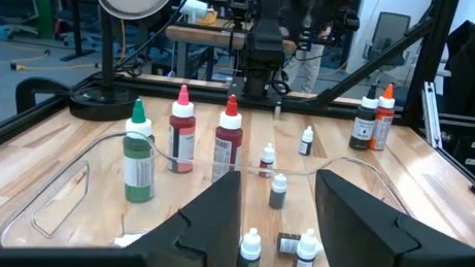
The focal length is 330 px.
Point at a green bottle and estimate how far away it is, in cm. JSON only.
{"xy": [139, 153], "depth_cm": 37.0}
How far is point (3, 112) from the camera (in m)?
2.52
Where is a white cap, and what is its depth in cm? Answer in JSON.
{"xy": [251, 247], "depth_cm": 29.5}
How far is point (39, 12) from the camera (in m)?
4.12
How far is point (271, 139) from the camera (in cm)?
61.6
